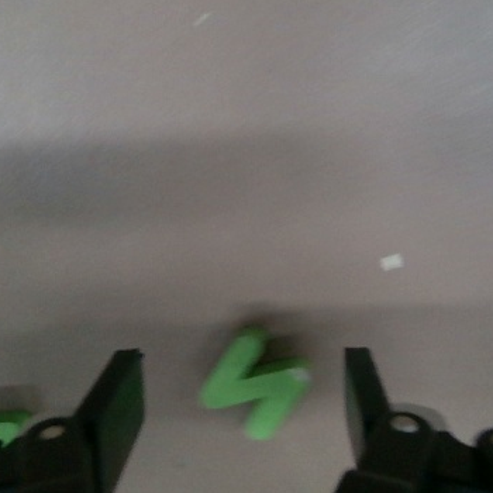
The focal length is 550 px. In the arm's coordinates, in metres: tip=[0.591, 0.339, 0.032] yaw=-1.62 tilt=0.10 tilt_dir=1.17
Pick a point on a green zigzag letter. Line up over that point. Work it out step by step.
Green zigzag letter: at (258, 385)
Going straight down, the gripper lands at: (255, 333)
Gap right in the picture ~ 0.002 m
Gap up in the picture ~ -0.016 m
Picture right, in the arm's axes = (cos(yaw), sin(yaw)) = (cos(-1.62), sin(-1.62)) = (-0.049, -0.999)
Picture up, in the arm's axes = (-sin(yaw), cos(yaw)) = (0.999, -0.049)
Move = gap right * picture right + gap up * picture up = 0.002 * (-0.049, -0.999) + (-0.016) * (0.999, -0.049) = (-0.016, -0.001) m
Goal = tip + move = (0.591, 0.339) + (-0.016, -0.001) = (0.575, 0.338) m
Distance to move = sqrt((-0.016)**2 + (-0.001)**2) = 0.016 m
Lined up already (within 0.02 m)? 0.016 < 0.02, so yes
